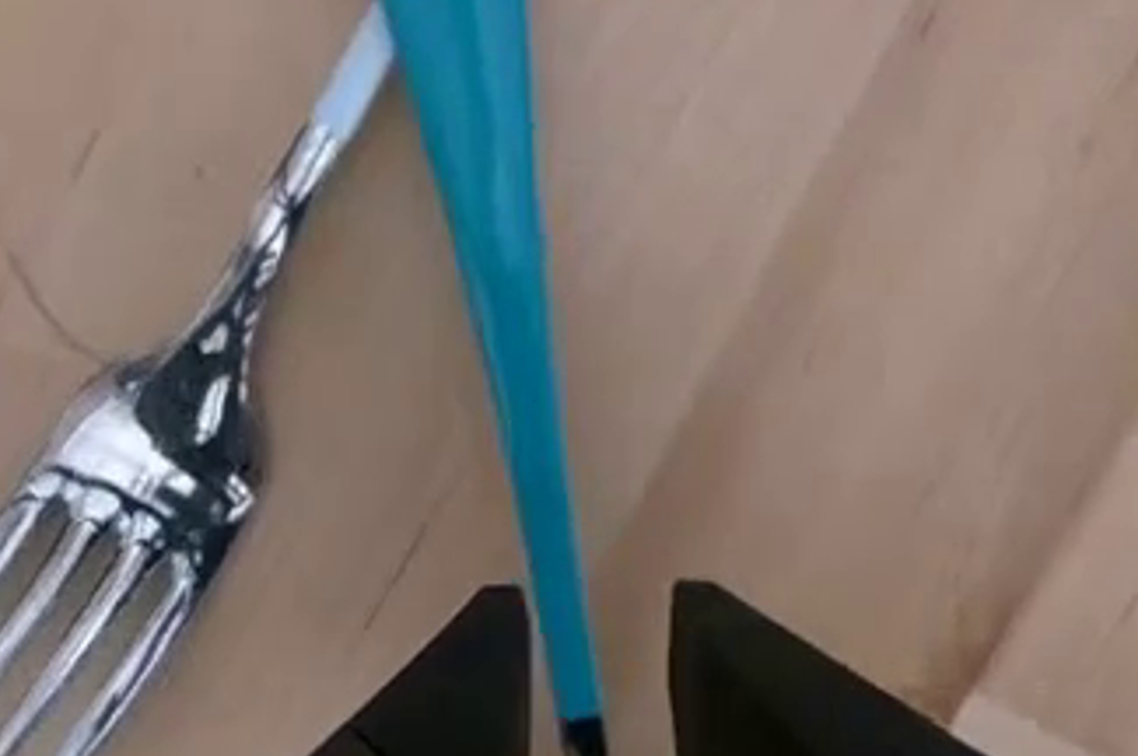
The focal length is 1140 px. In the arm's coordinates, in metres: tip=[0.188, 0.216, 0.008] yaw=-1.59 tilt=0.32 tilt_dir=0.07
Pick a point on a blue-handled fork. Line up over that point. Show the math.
Blue-handled fork: at (470, 183)
Where the gripper would land: (602, 584)
Gap right in the picture ≈ -0.014 m
Gap up in the picture ≈ 0.043 m
Picture right, in the arm's axes = (cos(yaw), sin(yaw)) = (cos(-1.59), sin(-1.59)) = (-0.019, -1.000)
Picture up, in the arm's axes = (-sin(yaw), cos(yaw)) = (1.000, -0.019)
Move = gap right * picture right + gap up * picture up = -0.014 * (-0.019, -1.000) + 0.043 * (1.000, -0.019) = (0.043, 0.013) m
Goal = tip + move = (0.188, 0.216) + (0.043, 0.013) = (0.231, 0.229) m
Length of the move = sqrt(0.043^2 + 0.013^2) = 0.045 m
Lined up to begin with (within 0.02 m)? 0.045 >= 0.02, so no
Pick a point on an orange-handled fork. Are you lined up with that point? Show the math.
Orange-handled fork: at (145, 495)
Where the gripper would land: (602, 584)
Gap right in the picture ≈ -0.049 m
Gap up in the picture ≈ 0.010 m
Picture right, in the arm's axes = (cos(yaw), sin(yaw)) = (cos(-1.59), sin(-1.59)) = (-0.019, -1.000)
Picture up, in the arm's axes = (-sin(yaw), cos(yaw)) = (1.000, -0.019)
Move = gap right * picture right + gap up * picture up = -0.049 * (-0.019, -1.000) + 0.010 * (1.000, -0.019) = (0.011, 0.049) m
Goal = tip + move = (0.188, 0.216) + (0.011, 0.049) = (0.199, 0.265) m
Length of the move = sqrt(0.011^2 + 0.049^2) = 0.050 m
Lined up (within 0.02 m)? 0.050 >= 0.02, so no
